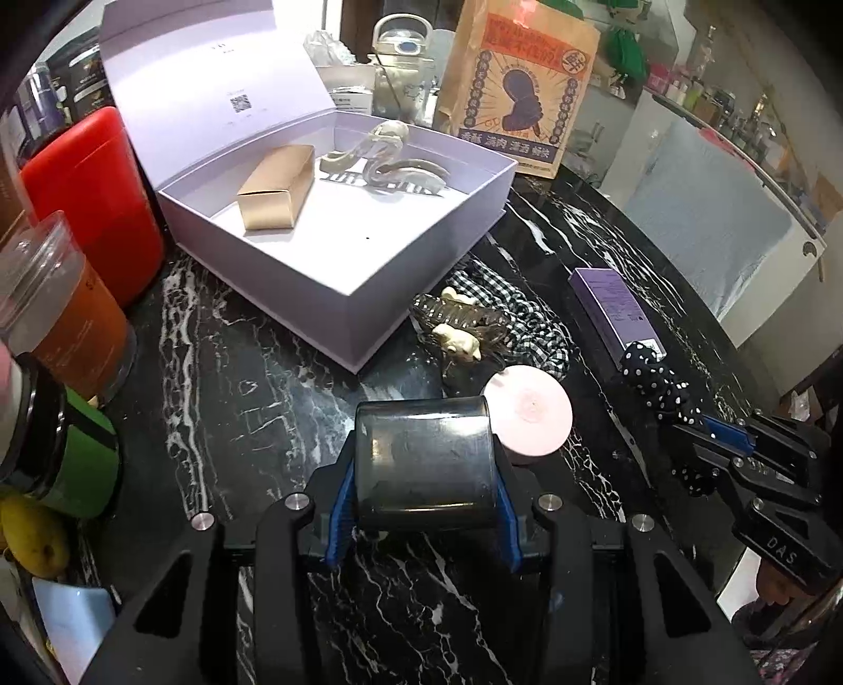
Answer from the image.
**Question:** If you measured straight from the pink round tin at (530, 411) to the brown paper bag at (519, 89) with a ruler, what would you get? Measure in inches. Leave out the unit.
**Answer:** 13.5

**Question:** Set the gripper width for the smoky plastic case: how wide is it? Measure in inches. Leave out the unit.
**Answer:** 1.7

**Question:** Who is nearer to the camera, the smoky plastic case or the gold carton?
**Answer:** smoky plastic case

